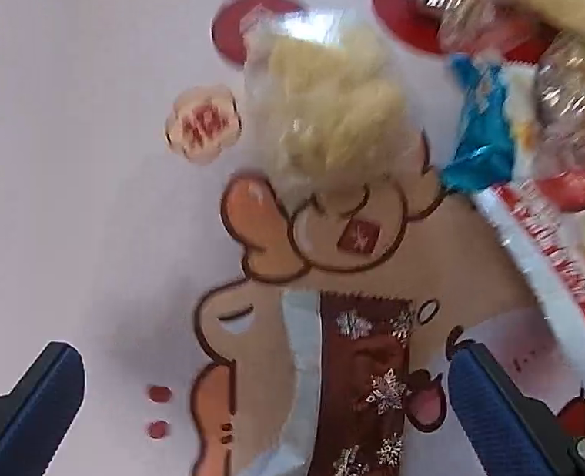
(1) Which would the camera see as farther away: pixel column 165, row 60 or pixel column 538, row 332? Use a full sentence.
Solution: Ranking pixel column 165, row 60 and pixel column 538, row 332 by depth, the farther comes out as pixel column 165, row 60.
(2) Is distance camera to pixel column 182, row 307 smaller than 9 centimetres? True or false?
Solution: false
(3) Need depth of pixel column 427, row 351 from the camera. (Unit: cm) Use a full sentence.
Solution: In camera coordinates, pixel column 427, row 351 has a depth of 16.7 centimetres.
